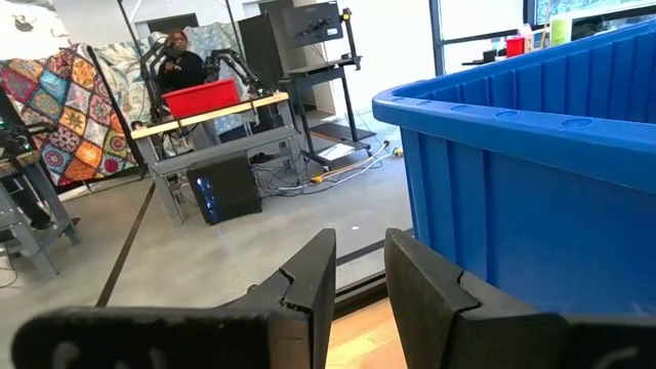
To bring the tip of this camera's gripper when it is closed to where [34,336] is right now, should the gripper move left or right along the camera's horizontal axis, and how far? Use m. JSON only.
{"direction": "left", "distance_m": 0.042}

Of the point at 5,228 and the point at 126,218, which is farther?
the point at 126,218

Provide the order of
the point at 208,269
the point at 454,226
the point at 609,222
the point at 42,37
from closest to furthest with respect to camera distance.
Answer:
the point at 609,222 < the point at 454,226 < the point at 208,269 < the point at 42,37

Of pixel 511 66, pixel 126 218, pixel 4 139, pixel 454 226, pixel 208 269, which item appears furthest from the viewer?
pixel 126 218

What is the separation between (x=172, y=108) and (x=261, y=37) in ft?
3.916

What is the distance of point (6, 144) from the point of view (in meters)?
2.691

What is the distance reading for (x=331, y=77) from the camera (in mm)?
3206

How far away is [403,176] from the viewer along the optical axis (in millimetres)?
2851

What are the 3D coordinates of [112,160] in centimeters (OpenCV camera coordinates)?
(-335.6, -42.2, 503.8)

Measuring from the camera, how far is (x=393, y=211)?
233.2 cm

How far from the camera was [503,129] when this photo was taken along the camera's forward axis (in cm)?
13.4

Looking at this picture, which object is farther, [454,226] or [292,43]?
[292,43]

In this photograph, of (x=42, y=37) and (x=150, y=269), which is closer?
(x=150, y=269)

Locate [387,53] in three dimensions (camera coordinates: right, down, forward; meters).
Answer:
(0.874, -2.065, 5.086)

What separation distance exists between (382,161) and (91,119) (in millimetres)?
4344

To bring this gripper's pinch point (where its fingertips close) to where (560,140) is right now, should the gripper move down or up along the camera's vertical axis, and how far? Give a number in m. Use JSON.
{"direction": "up", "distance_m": 0.035}

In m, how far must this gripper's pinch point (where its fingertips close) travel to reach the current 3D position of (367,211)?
2.318

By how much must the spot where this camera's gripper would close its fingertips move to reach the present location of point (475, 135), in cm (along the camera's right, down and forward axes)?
(5.6, -4.3, 4.2)

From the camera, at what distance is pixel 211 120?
2.912 meters

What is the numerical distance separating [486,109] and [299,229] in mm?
2260

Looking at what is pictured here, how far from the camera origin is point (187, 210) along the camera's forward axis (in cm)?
317.7

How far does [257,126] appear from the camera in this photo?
3.259 m

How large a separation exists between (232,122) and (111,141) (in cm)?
295.7

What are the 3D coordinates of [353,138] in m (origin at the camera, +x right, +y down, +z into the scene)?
(0.254, -0.567, 3.842)

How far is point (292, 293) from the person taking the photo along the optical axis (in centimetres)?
6.4

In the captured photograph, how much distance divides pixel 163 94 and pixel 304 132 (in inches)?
55.70

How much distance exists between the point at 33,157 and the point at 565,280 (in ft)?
12.375
